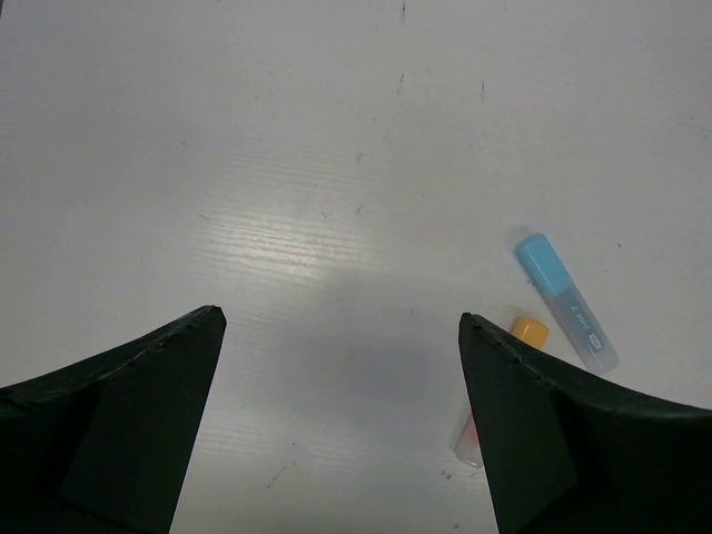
**the depth at the spot at pixel (x=248, y=76) in inches?**
13.0 inches

**Does the photo show an orange bar? Answer yes or no.**
yes

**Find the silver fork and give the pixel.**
not in view

